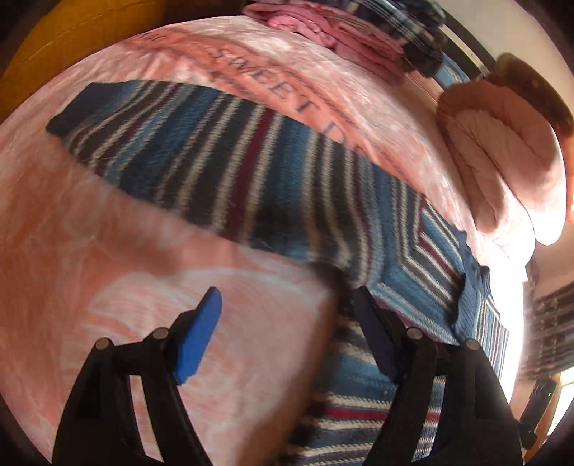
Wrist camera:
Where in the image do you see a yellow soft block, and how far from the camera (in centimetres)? not found
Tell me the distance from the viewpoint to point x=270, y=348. about 14.1 cm
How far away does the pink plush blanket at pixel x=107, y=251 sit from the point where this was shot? about 11.5 cm
